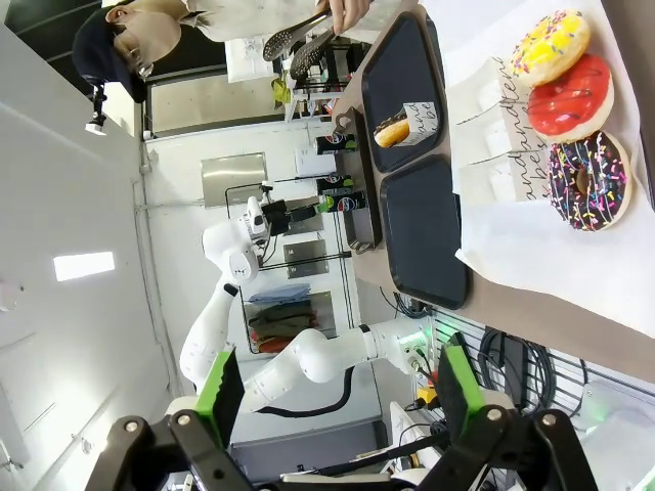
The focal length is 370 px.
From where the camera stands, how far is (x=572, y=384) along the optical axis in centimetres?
52.1

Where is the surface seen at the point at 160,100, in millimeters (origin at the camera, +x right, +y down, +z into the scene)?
(-1647, -1592, 3334)

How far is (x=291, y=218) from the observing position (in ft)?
2.922

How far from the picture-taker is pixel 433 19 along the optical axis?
1.471 feet

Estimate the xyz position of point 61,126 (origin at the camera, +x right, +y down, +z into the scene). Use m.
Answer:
(-1.927, -0.969, 2.175)

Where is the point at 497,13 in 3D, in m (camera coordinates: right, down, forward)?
(0.198, -0.274, 0.323)

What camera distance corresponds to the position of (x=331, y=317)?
3.882 metres

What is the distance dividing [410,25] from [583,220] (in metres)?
0.455

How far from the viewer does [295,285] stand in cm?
378.5

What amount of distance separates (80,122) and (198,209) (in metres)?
1.468

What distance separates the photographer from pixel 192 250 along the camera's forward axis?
3.614 meters

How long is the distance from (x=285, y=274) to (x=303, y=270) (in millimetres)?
191

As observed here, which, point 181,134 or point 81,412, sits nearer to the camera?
point 81,412

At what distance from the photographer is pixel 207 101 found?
11.160ft

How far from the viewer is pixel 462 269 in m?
0.536

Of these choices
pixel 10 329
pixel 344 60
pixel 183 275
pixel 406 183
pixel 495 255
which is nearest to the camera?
pixel 495 255

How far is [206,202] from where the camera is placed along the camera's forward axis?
354.5 centimetres

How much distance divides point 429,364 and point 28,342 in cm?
211.1

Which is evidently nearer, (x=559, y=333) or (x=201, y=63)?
(x=559, y=333)

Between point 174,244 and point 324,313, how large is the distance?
1706 mm

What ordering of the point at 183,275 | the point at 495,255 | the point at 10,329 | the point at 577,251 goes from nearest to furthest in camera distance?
the point at 577,251, the point at 495,255, the point at 10,329, the point at 183,275

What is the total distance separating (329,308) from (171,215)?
6.171 ft

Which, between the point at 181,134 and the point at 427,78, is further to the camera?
the point at 181,134
